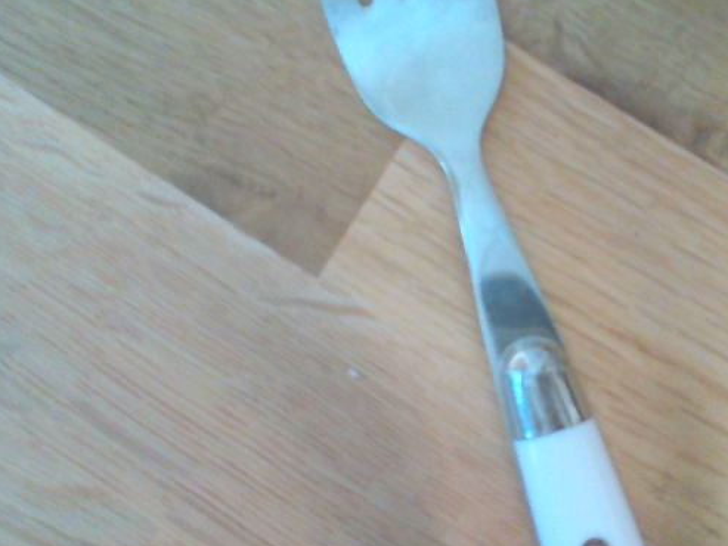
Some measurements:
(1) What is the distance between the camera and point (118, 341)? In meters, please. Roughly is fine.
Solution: approximately 0.15 meters
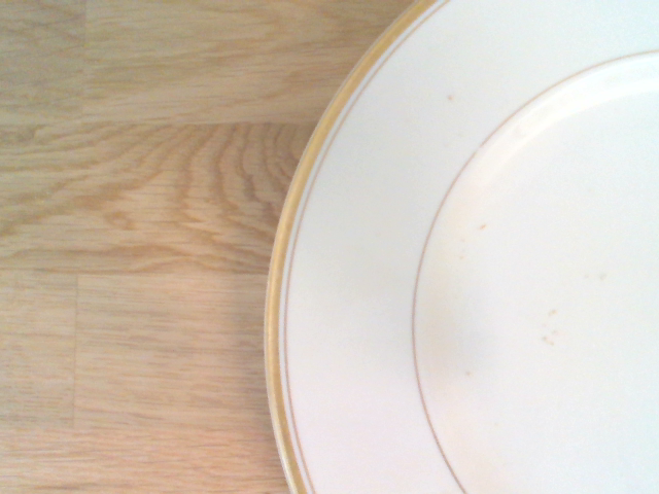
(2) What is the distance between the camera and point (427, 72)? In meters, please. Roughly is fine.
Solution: approximately 0.18 meters
